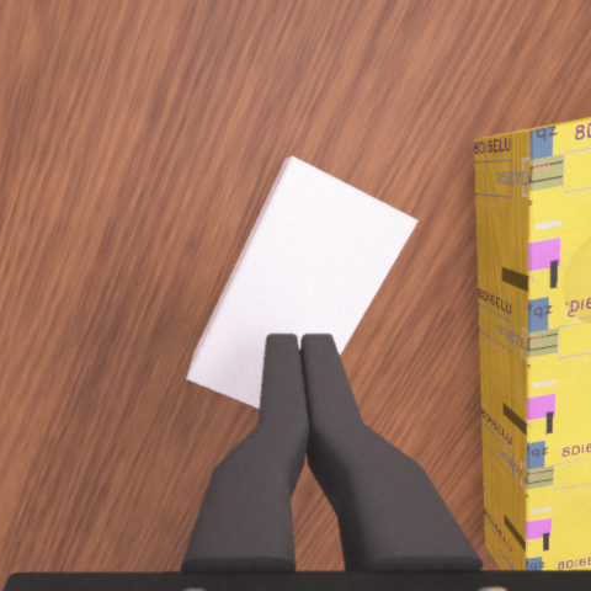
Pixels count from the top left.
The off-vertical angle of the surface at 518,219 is 0°.
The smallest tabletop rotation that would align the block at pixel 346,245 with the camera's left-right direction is 63°.
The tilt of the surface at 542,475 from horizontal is 0°.
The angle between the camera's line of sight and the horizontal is 72°.
